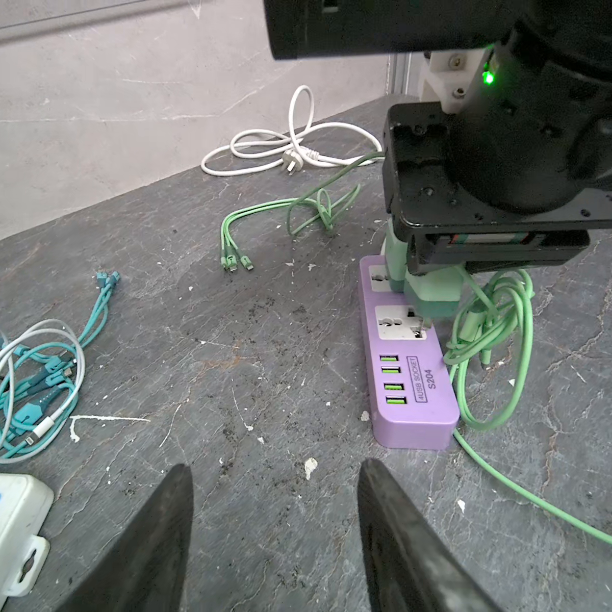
Relative to my gripper, is the purple power strip near (406, 360) on the left or the right? right
fingertips to the purple power strip near (406, 360), forward component along the tool axis only? ~131 millimeters
